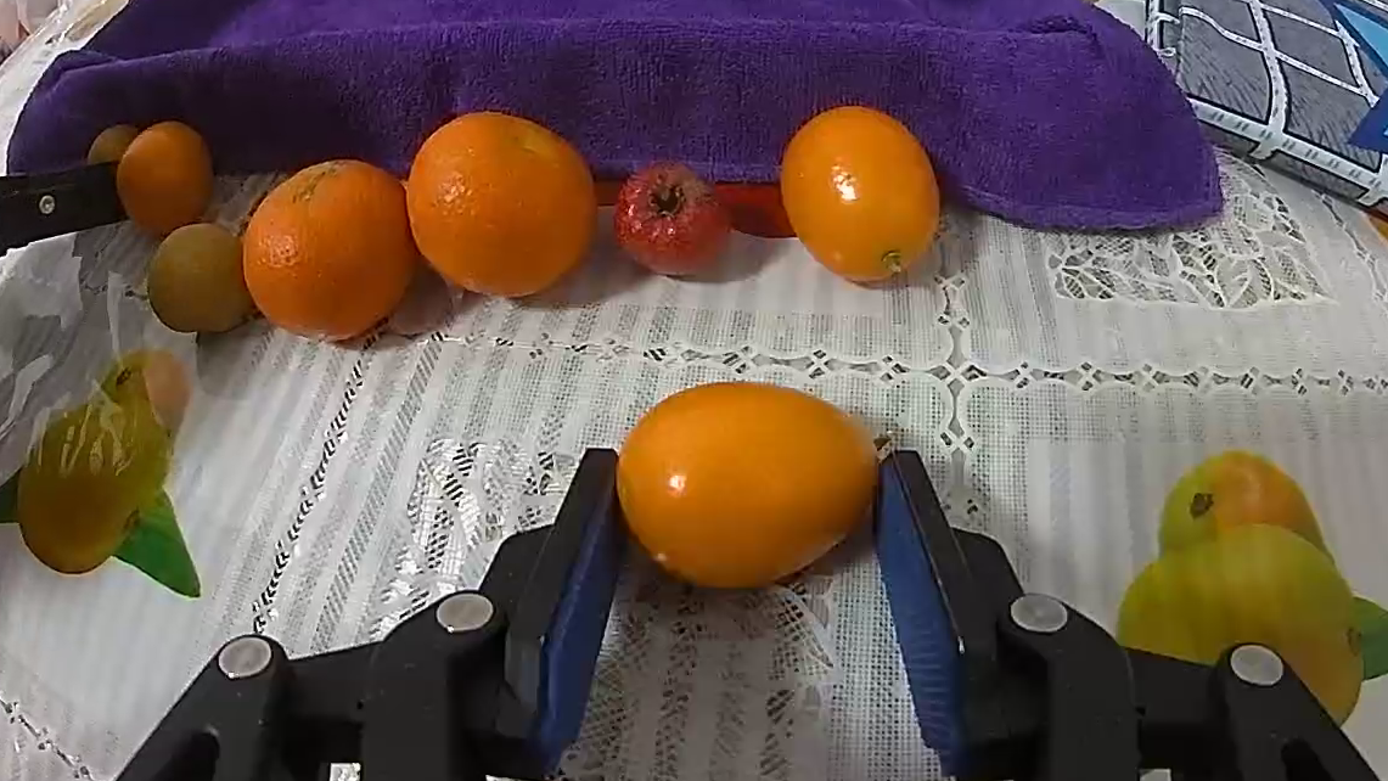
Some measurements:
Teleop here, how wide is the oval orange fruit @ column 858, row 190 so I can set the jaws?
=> 31 mm
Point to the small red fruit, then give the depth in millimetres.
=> column 669, row 219, 147 mm
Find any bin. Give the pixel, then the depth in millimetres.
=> I can't see the bin here.
